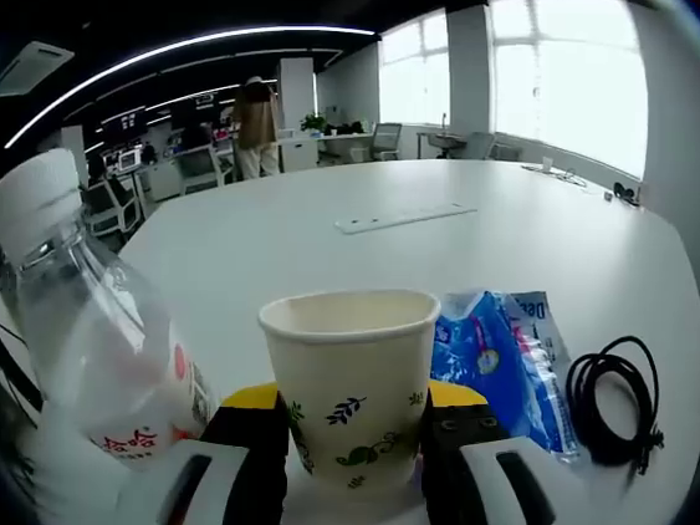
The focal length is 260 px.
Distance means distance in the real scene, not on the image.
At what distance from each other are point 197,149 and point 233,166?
495 millimetres

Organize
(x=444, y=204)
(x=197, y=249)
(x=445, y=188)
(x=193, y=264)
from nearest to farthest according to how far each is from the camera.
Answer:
(x=193, y=264) < (x=197, y=249) < (x=444, y=204) < (x=445, y=188)

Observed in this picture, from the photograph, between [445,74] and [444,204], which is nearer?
[444,204]

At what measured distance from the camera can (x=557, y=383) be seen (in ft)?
0.425

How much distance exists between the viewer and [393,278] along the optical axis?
0.285 metres

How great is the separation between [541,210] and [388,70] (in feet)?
14.553

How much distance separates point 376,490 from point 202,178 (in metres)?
2.630

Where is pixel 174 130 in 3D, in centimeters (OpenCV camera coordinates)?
(-198.7, -150.9, 220.0)

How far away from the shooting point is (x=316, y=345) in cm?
6.2

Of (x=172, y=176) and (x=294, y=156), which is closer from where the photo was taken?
(x=294, y=156)

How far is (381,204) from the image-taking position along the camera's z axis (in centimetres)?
50.9

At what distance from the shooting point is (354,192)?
0.592 m

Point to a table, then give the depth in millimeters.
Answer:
(422, 259), 318 millimeters

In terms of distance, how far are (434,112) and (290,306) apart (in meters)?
3.818

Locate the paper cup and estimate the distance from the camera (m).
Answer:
[353, 383], 0.062 m

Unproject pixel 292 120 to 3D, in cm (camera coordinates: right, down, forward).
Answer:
(-125.8, -311.3, 504.5)

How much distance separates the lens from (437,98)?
2.929m

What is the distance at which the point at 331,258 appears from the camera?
32.8 cm

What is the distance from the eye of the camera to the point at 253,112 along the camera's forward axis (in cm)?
199.0
